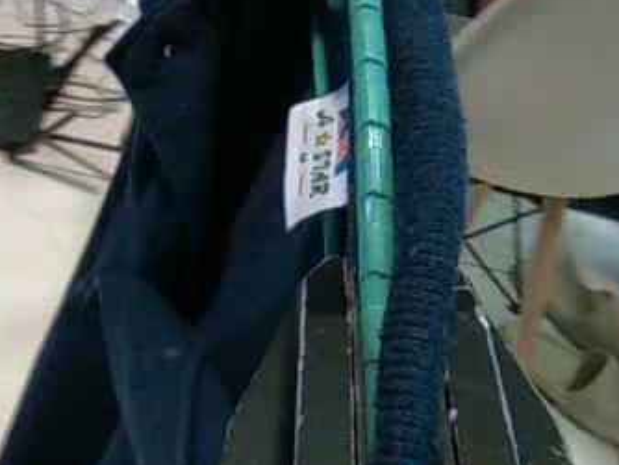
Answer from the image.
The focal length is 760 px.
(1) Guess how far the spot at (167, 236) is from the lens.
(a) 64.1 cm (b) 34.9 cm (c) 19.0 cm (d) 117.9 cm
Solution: c
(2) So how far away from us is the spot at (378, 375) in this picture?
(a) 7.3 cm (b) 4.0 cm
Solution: a
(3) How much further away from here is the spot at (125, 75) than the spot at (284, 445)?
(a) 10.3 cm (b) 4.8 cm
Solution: a
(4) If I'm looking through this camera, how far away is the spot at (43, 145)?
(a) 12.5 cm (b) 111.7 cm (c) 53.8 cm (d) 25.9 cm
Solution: b
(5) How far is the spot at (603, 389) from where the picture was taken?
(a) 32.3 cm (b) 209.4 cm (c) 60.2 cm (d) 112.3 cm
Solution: d
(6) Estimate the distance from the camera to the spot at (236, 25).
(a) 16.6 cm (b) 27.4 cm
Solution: a
